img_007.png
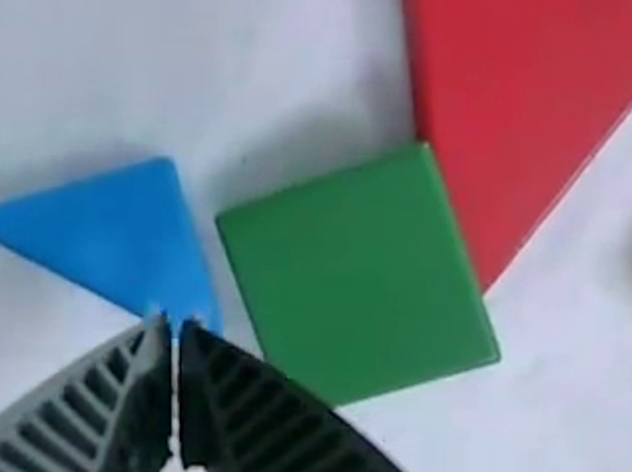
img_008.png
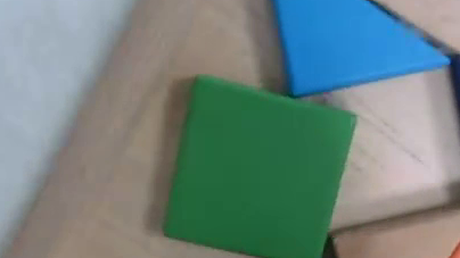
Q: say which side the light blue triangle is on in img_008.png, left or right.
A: right
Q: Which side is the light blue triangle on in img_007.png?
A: left
